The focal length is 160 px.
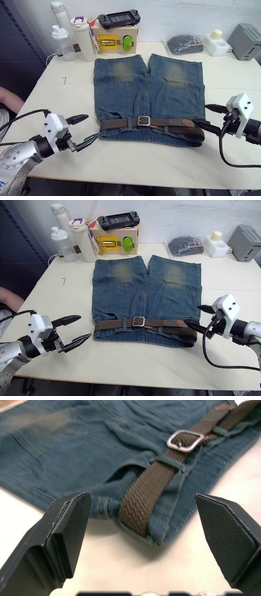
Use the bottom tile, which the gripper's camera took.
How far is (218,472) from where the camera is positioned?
235 mm

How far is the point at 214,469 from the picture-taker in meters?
0.237

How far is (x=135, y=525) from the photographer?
0.164m

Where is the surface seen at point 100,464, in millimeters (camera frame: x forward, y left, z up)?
(260, 47, 54)

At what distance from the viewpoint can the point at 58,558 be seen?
0.063m

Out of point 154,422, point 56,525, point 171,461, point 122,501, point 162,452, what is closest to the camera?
point 56,525

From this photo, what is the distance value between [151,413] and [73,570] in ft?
1.231

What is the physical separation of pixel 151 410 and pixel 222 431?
17.2 centimetres

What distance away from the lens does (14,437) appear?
0.308m

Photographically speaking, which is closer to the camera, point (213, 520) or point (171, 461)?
point (213, 520)

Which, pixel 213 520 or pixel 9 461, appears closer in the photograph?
pixel 213 520

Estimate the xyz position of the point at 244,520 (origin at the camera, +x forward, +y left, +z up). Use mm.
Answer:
(64, -47, -10)

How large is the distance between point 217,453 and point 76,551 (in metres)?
0.263

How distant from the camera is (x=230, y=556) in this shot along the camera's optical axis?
2.74 inches

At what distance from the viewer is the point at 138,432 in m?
0.302

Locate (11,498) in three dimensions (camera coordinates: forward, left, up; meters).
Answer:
(0.235, 0.175, -0.002)

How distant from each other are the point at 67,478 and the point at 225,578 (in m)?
0.231

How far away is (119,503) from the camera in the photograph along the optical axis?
0.601 feet

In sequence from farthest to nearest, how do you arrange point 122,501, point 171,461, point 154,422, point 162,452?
point 154,422 → point 162,452 → point 171,461 → point 122,501

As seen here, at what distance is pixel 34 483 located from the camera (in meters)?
0.244

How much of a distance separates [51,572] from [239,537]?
7.6cm

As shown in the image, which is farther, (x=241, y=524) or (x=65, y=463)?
(x=65, y=463)
